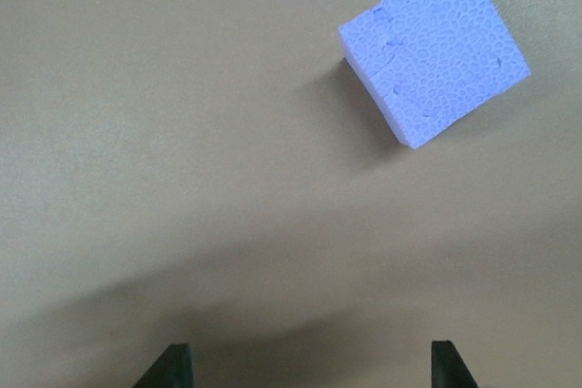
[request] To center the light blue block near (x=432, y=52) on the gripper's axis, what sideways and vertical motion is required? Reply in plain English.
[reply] Move 4.8 cm to the right and 11.7 cm up.
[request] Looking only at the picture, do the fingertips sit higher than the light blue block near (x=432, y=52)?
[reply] No.
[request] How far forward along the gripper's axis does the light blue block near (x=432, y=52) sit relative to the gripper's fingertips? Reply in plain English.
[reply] 1.1 cm ahead.
